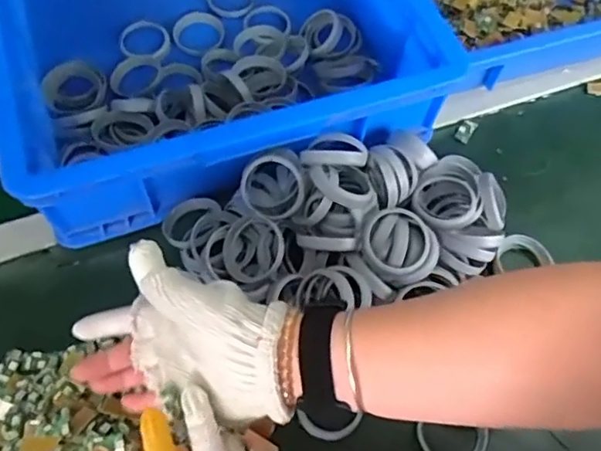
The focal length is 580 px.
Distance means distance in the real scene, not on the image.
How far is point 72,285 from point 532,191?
1.609 feet

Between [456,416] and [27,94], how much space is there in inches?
20.56

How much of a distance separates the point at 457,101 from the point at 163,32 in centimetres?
36.1

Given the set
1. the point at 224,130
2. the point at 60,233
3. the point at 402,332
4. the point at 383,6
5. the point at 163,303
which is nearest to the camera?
the point at 402,332

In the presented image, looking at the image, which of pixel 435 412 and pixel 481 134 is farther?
pixel 481 134

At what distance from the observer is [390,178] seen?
0.531 meters

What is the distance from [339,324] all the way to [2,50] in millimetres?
482

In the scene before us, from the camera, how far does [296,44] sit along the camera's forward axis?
693 mm

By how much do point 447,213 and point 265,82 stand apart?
0.828 ft

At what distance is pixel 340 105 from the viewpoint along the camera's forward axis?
51.9 cm

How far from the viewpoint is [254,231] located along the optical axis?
0.539m

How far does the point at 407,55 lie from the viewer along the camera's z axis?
616 millimetres

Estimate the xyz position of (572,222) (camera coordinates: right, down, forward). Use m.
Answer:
(0.297, -0.004, 0.635)

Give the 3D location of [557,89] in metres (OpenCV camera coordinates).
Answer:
(0.307, -0.162, 0.695)

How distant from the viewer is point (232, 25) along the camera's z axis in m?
0.715

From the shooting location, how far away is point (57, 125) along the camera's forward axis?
23.73 inches

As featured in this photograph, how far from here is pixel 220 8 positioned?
75.7cm

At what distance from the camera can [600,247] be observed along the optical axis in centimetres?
62.5

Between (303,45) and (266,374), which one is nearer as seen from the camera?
(266,374)

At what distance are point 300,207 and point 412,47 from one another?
217mm

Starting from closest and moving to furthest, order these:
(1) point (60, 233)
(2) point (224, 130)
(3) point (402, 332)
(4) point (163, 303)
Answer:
(3) point (402, 332) → (4) point (163, 303) → (2) point (224, 130) → (1) point (60, 233)

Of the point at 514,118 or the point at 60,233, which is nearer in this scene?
the point at 60,233

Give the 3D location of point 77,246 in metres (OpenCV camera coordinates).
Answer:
(-0.220, 0.021, 0.573)
